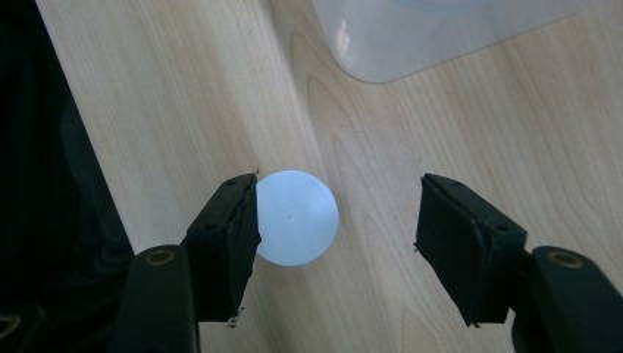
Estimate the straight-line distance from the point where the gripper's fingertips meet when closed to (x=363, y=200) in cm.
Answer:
7.7

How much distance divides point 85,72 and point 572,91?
0.289 metres

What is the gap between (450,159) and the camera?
0.189 metres

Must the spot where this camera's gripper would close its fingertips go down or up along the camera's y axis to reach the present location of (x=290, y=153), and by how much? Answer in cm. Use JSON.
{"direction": "up", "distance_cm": 2.2}

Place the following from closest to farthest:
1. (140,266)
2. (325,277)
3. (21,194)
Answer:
(140,266), (325,277), (21,194)

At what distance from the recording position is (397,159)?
0.188 metres

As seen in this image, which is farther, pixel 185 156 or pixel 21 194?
pixel 21 194

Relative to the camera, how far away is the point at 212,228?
0.239ft

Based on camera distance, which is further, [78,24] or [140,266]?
[78,24]

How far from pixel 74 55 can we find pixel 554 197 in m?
0.296

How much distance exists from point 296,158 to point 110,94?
4.48 inches

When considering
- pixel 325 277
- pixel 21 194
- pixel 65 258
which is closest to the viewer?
pixel 325 277

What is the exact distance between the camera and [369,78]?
18.8 centimetres

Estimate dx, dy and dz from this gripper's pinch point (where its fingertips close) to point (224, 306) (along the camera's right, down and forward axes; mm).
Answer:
(-29, 22, -39)

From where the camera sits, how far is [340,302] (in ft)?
0.604

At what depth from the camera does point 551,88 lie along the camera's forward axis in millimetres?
191

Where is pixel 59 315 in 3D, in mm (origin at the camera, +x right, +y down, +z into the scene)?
(-214, 118, 270)

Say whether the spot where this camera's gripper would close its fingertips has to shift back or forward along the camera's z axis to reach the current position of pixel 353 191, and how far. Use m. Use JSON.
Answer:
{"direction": "forward", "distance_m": 0.074}

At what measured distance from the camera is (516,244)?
0.222 ft

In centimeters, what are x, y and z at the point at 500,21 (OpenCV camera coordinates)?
(11.5, -9.4, 19.1)

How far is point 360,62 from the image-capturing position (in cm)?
18.8

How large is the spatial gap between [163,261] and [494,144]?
19.0 centimetres

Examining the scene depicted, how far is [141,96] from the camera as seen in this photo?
185mm

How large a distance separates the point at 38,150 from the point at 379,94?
0.261 metres

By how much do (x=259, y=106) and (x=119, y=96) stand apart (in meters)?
0.081

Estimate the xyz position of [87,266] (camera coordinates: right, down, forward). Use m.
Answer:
(-0.199, 0.080, 0.283)

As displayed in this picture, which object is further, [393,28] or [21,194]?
[21,194]
